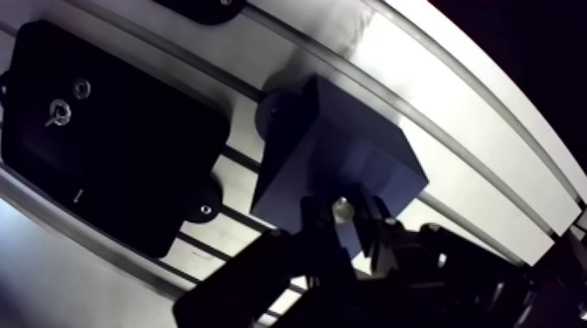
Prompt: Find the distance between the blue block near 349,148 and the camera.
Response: The blue block near 349,148 sits about 16.9 cm away.

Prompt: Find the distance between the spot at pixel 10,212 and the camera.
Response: The spot at pixel 10,212 sits about 28.5 cm away.

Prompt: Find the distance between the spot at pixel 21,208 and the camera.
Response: The spot at pixel 21,208 sits about 28.3 cm away.

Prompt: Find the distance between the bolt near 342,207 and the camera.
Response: The bolt near 342,207 sits about 17.1 cm away.

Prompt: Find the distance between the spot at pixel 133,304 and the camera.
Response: The spot at pixel 133,304 sits about 33.7 cm away.

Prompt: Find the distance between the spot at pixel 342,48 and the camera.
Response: The spot at pixel 342,48 sits about 21.3 cm away.

